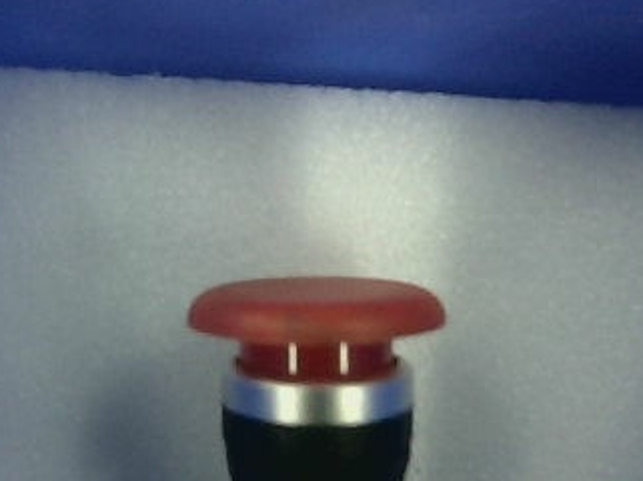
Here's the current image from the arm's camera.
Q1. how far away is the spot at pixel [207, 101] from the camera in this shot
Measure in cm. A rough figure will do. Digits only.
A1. 16

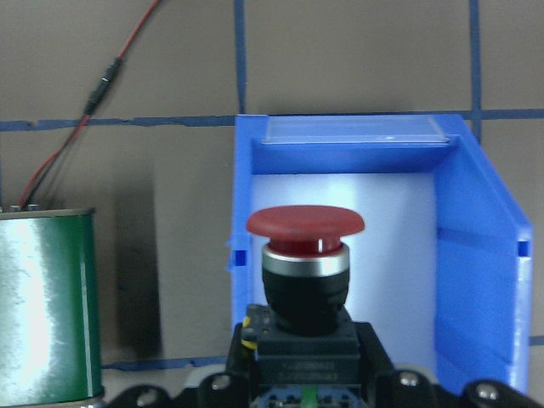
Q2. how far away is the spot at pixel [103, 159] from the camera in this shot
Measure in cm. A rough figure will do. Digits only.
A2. 38

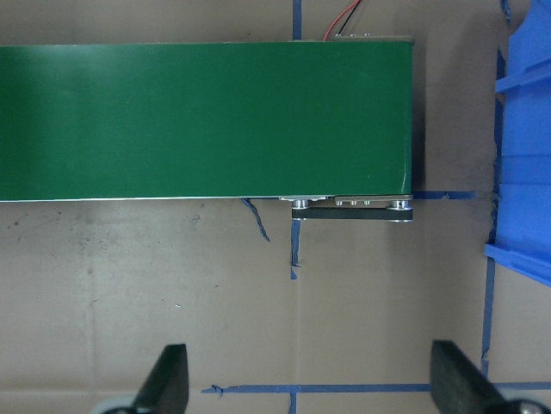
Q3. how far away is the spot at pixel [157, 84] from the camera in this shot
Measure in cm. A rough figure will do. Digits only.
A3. 39

